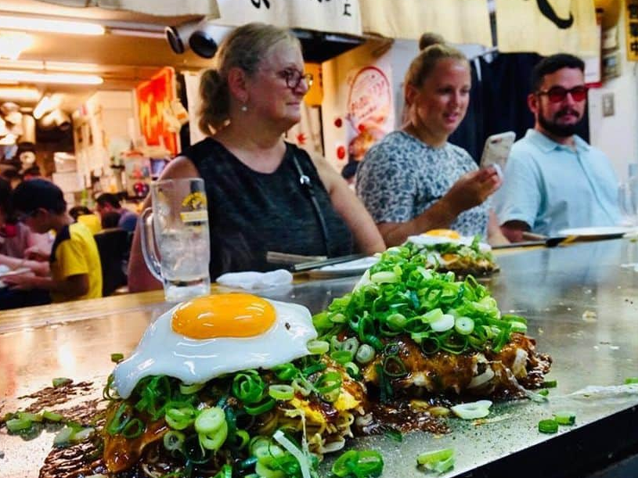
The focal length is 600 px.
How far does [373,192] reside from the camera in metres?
3.52

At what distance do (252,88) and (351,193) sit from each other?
759mm

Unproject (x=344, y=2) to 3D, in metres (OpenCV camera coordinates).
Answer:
(0.17, -1.57, 3.96)

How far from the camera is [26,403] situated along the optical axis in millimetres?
1097

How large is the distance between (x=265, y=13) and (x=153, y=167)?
271 inches

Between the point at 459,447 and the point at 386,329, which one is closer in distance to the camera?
the point at 459,447

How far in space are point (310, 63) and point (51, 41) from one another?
2.99 metres

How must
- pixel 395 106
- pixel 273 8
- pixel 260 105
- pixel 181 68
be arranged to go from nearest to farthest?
pixel 260 105, pixel 273 8, pixel 395 106, pixel 181 68

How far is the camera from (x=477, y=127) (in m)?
6.44

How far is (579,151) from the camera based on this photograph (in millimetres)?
4540

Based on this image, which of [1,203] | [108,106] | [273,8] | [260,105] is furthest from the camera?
[108,106]

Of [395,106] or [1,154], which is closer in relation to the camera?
[395,106]

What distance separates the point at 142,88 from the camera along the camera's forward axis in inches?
308

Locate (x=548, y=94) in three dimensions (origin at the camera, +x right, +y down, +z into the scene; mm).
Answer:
(1702, -1074, 4413)

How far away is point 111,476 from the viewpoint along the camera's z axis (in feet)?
2.56

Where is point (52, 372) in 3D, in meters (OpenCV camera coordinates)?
(-0.58, 0.29, 1.29)

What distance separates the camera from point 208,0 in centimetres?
336

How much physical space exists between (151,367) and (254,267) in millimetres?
1924

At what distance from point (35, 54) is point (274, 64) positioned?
5.83 metres

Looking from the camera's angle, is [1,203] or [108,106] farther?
[108,106]

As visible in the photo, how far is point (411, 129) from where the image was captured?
12.2 ft

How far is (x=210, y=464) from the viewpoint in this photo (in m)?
0.78

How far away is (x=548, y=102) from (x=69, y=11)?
15.0ft
